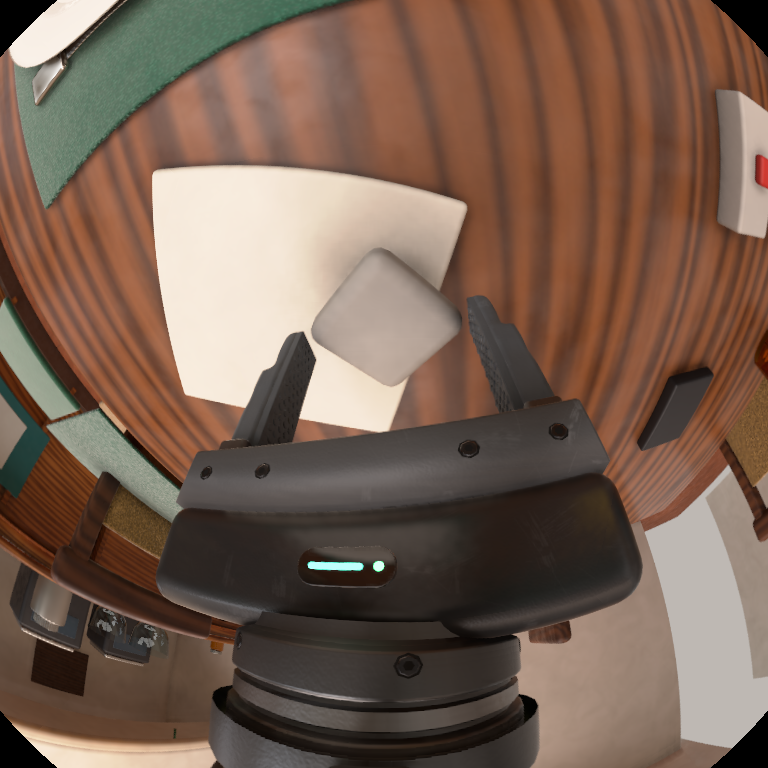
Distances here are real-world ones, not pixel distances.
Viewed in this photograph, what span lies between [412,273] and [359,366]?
5.6 centimetres

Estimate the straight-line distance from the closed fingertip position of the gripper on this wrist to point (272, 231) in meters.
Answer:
0.090

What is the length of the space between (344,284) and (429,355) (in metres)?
0.056

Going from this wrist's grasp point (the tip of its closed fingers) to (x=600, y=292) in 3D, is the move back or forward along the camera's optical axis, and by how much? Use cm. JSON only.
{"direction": "forward", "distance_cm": 2.6}

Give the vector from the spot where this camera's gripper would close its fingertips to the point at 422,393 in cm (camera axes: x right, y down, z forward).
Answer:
(3.0, 3.6, 9.6)

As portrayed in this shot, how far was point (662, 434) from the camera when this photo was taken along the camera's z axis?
266 millimetres

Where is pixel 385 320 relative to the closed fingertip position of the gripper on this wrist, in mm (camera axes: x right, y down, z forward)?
(0, -2, -12)

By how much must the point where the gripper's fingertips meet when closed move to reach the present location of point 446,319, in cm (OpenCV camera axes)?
(2.8, -0.3, -1.2)

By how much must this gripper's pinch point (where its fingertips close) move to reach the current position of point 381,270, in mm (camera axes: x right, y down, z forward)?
(-2, -21, -28)

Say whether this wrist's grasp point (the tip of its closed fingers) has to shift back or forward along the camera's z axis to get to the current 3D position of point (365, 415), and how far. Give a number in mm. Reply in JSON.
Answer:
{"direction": "forward", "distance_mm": 103}

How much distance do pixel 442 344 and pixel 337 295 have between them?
57 millimetres

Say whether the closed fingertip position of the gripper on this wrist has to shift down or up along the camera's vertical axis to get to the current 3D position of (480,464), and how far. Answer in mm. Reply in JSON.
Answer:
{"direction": "down", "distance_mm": 44}

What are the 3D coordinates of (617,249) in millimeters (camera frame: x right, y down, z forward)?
(164, -95, 155)

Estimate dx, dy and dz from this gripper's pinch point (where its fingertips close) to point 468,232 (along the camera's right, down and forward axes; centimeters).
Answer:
(4.9, -6.3, 0.9)

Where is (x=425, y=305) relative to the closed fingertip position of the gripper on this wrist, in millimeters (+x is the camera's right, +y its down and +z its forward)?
(18, -8, -17)

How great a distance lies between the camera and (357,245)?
16.2cm

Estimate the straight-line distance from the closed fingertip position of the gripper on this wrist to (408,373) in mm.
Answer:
27

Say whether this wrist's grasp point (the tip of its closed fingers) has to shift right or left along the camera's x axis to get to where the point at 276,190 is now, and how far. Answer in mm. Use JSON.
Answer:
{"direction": "left", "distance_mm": 61}

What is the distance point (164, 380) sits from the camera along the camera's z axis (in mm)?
244

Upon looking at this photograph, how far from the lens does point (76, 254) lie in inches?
5.86
